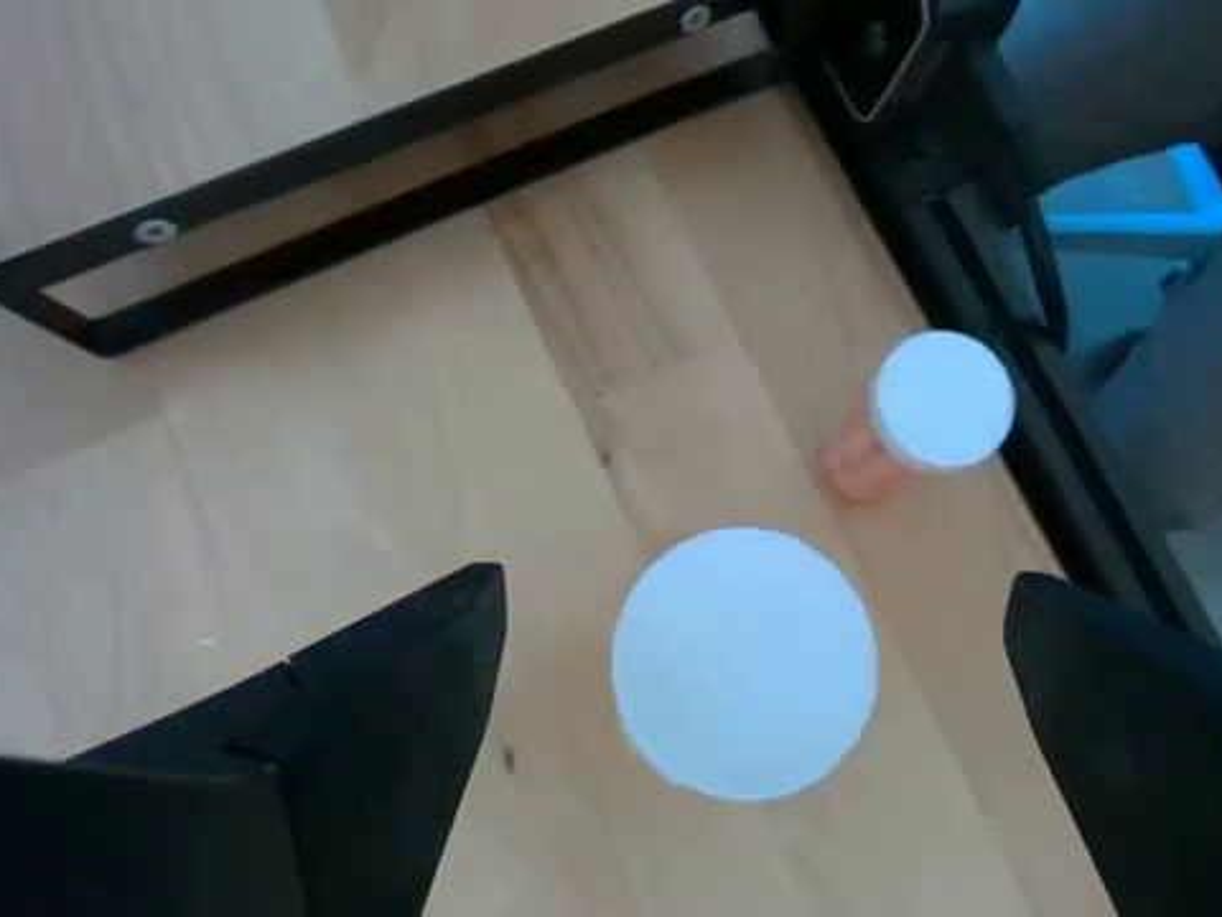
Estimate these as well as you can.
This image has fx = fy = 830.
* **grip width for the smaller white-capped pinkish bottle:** 2.3 cm
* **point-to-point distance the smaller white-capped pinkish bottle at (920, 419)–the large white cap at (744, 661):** 5.5 cm
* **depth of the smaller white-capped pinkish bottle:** 15.2 cm
